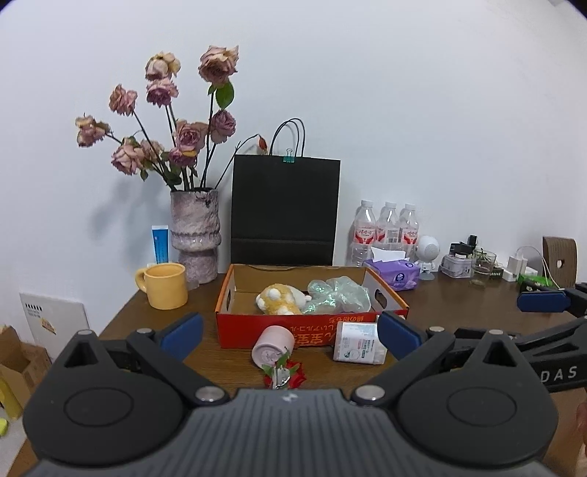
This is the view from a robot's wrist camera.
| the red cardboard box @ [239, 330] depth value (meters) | 0.423 |
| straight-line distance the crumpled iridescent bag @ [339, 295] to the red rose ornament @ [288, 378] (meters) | 0.217 |
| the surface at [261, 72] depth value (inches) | 26.1 |
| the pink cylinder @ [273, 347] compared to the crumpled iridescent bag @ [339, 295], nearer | pink cylinder |
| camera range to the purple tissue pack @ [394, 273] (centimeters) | 67.5 |
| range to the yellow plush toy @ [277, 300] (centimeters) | 47.3 |
